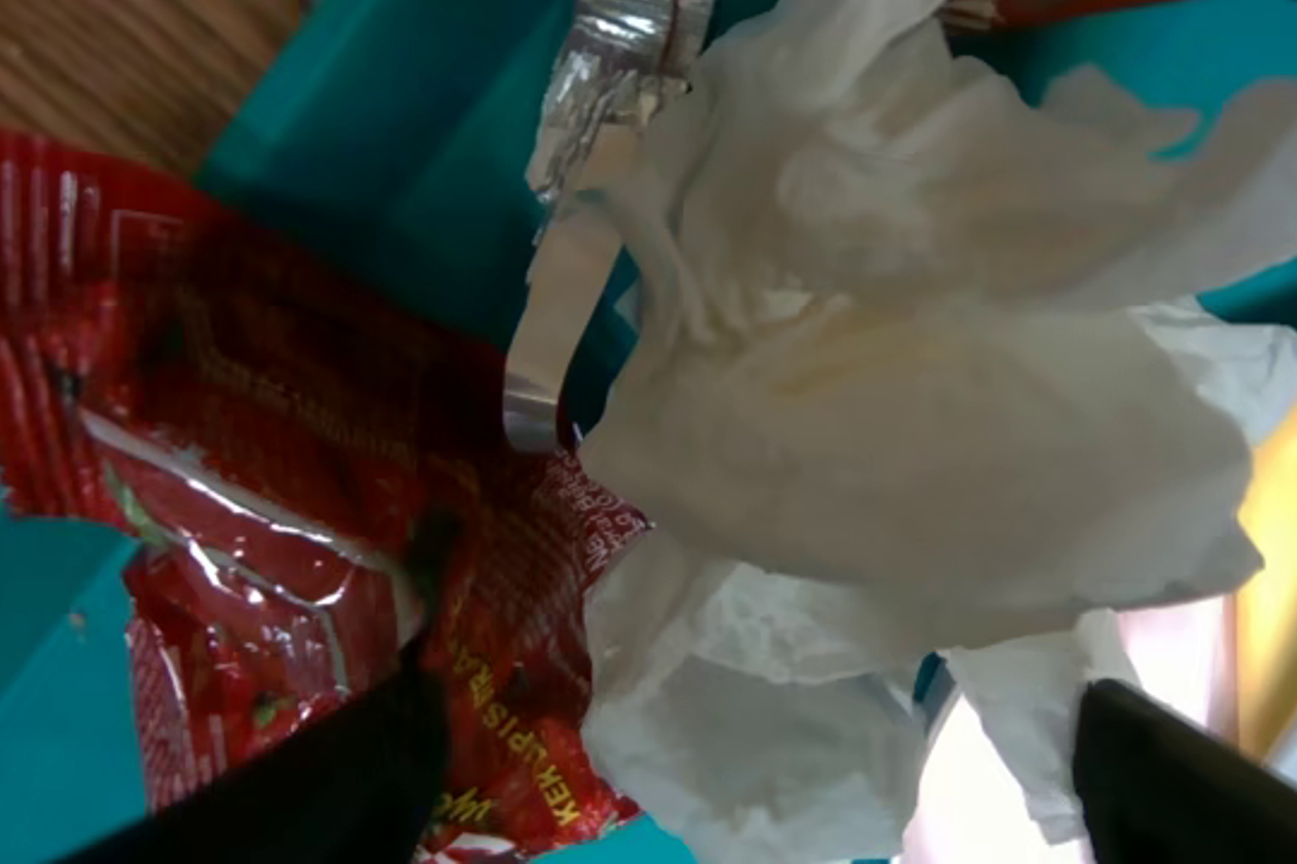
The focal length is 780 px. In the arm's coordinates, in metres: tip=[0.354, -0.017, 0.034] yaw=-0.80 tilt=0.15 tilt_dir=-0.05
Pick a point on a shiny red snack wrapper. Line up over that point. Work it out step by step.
Shiny red snack wrapper: pixel (239, 415)
Spot straight below the gripper: (754, 706)
Gap right in the image ≈ -0.054 m
Gap up in the image ≈ 0.038 m
Image right, in the arm's axes = (cos(yaw), sin(yaw)) = (cos(-0.80), sin(-0.80)) = (0.697, -0.717)
Image up, in the arm's axes = (-sin(yaw), cos(yaw)) = (0.717, 0.697)
Move = gap right × image right + gap up × image up = -0.054 × (0.697, -0.717) + 0.038 × (0.717, 0.697) = (-0.010, 0.065) m
New position = tip + move = (0.354, -0.017) + (-0.010, 0.065) = (0.344, 0.048) m
Length of the move = √((-0.010)² + 0.065²) = 0.066 m
Already lined up (within 0.02 m)? 0.066 ≥ 0.02, so no
